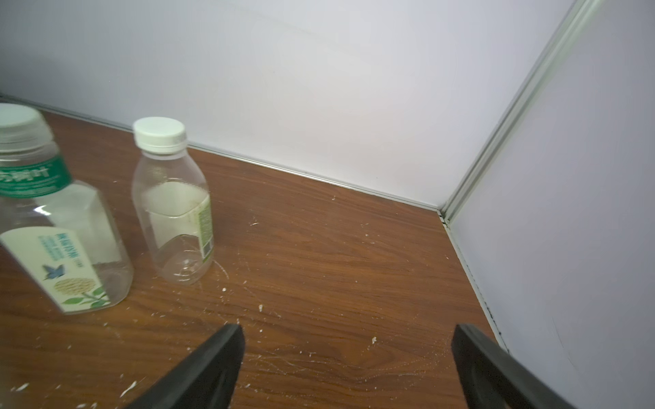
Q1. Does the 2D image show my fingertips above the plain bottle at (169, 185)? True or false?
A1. False.

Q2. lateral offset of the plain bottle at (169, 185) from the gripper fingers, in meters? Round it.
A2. For the plain bottle at (169, 185): 0.18 meters left.

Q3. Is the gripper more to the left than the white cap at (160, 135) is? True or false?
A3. false

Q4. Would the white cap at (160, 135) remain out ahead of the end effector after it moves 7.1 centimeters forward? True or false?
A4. true

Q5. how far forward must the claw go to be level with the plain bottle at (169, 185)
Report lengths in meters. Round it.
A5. Approx. 0.16 meters.

